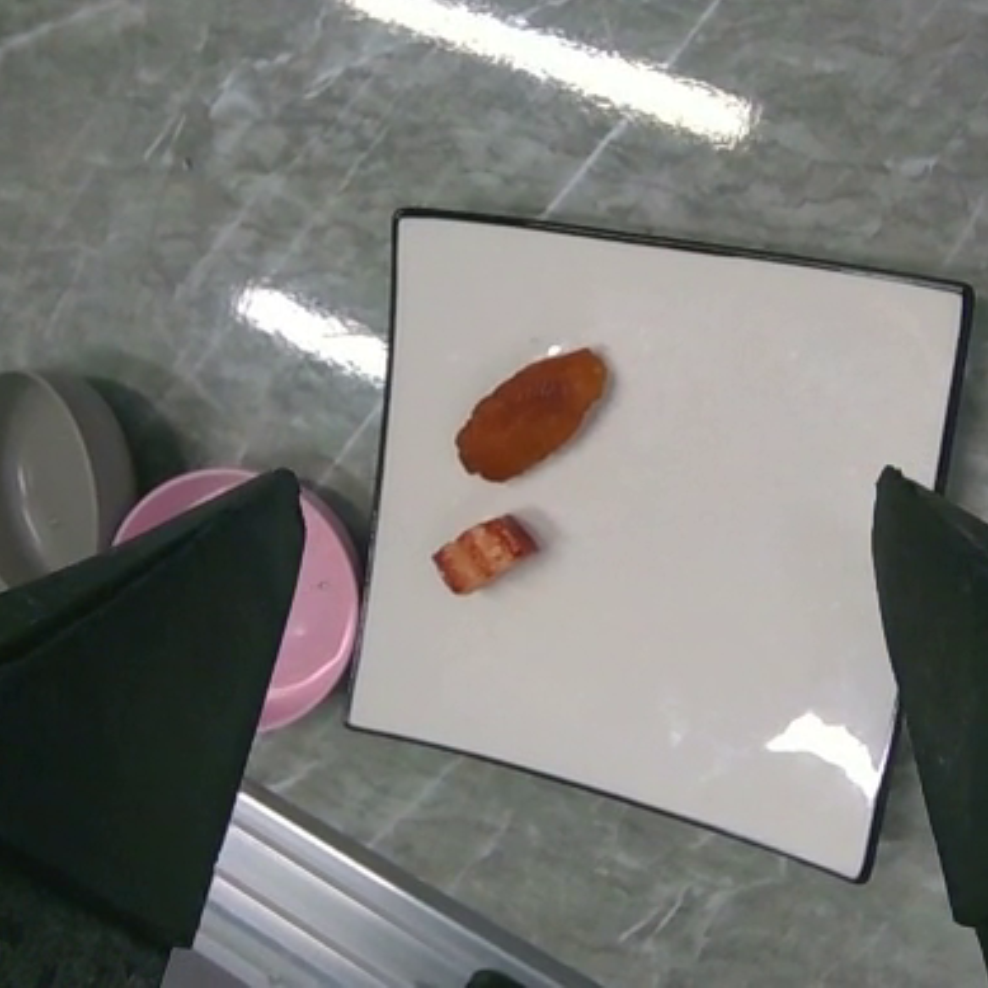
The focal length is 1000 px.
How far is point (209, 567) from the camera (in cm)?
11.7
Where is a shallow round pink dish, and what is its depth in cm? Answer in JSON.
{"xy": [318, 643], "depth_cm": 43.1}
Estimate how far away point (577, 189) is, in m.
0.386
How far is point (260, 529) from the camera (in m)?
0.132
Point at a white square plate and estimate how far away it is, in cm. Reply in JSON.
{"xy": [684, 659], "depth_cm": 37.7}
